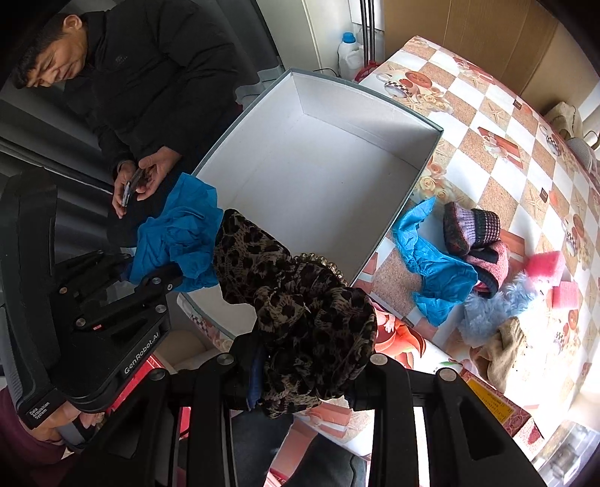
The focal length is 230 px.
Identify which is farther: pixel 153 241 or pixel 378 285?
pixel 378 285

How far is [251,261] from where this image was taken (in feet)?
0.344

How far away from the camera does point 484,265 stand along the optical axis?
7.97 inches

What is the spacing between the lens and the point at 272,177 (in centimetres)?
31.0

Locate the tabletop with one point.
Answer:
(498,180)

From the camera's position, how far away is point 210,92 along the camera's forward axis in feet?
1.352

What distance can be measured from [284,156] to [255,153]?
43 millimetres

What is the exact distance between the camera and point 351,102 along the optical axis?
234 mm

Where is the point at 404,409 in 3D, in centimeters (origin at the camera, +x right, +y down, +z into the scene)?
(2.9, 4.4, 5.0)

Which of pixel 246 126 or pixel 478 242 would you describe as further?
pixel 246 126

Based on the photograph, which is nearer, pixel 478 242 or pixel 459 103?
pixel 478 242

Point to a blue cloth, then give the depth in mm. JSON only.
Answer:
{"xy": [435, 262], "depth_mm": 237}

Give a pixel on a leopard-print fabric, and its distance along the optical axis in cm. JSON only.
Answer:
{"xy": [300, 306], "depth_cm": 9.2}

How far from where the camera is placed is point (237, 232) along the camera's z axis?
0.112m

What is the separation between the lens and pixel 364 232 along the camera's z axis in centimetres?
27.6

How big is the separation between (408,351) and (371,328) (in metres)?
0.154

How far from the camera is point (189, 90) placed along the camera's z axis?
0.367 metres

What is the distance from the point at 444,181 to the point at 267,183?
0.250m

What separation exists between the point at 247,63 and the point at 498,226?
1189mm

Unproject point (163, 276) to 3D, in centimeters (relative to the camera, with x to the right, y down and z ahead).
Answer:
(-9.6, 1.4, 13.9)
